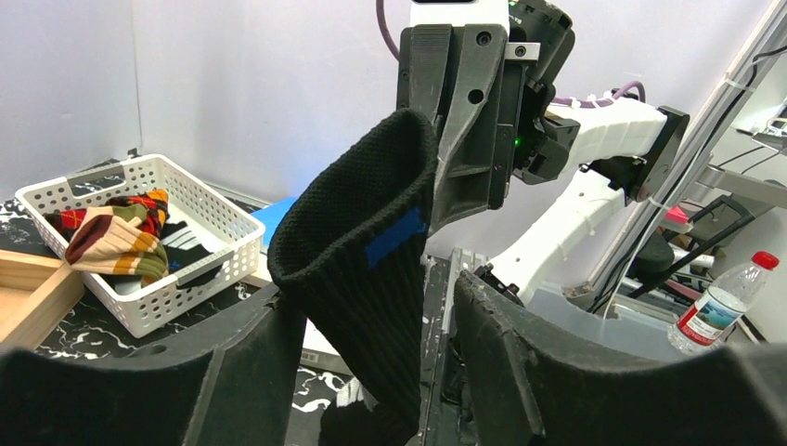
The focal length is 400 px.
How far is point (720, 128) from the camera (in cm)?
61.5
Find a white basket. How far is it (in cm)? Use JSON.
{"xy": [146, 308], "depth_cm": 47.7}
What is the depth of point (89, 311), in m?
0.513
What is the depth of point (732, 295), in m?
0.703
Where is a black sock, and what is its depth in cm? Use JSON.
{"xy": [348, 242], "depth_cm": 10.4}
